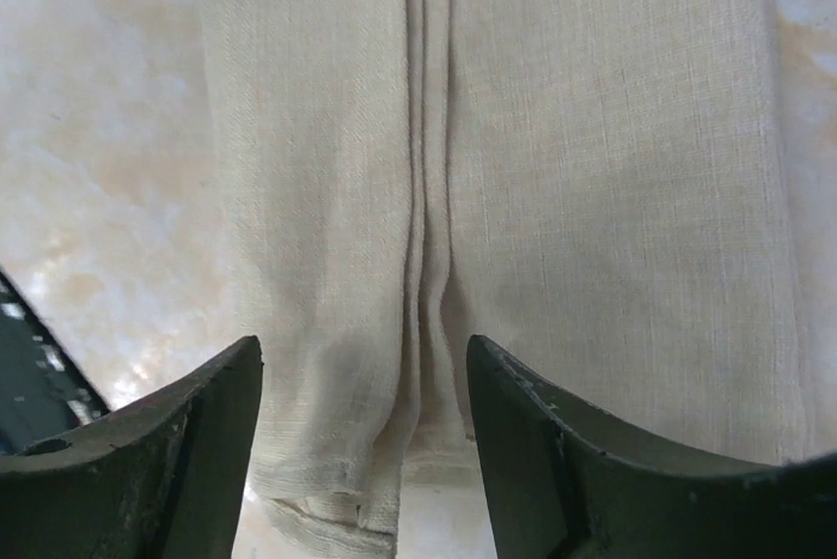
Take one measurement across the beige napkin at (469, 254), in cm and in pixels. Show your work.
Physical size: about 16.5 cm
Edge pixels: (234, 276), (787, 225)
Size in the image = sqrt((787 - 234)^2 + (276 - 225)^2) = 555 px
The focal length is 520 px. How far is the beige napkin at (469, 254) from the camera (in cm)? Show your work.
Distance from the camera = focal length * physical size / size in the image = 520 * 16.5 / 555 = 15.5 cm
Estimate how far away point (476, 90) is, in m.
0.16
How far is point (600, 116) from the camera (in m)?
0.14
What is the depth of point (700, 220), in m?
0.14
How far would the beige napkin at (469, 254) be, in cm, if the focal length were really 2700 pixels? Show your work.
Distance from the camera = focal length * physical size / size in the image = 2700 * 16.5 / 555 = 80.3 cm
